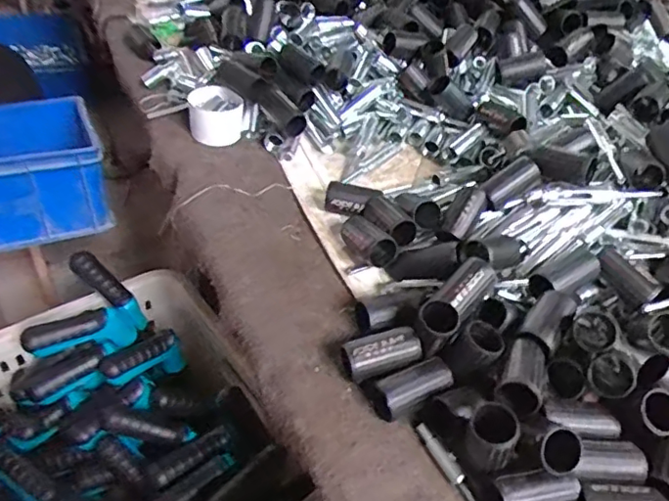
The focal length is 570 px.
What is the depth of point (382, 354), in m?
0.455
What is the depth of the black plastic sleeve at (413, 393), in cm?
44.8
